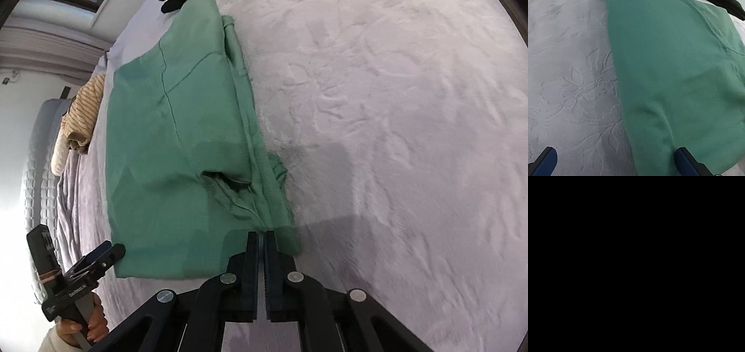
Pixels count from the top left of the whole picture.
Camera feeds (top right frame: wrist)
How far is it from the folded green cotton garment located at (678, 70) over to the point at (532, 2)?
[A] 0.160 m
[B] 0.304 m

[B] 0.304 m

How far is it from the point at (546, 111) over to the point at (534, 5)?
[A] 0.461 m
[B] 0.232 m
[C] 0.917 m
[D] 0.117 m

[B] 0.232 m

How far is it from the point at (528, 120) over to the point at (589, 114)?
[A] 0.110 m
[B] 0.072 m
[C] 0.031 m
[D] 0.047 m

[B] 0.072 m

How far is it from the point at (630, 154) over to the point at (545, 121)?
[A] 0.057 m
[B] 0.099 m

[B] 0.099 m

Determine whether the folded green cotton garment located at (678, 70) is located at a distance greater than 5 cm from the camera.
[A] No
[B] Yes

[B] Yes

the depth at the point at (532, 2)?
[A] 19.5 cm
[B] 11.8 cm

[A] 19.5 cm

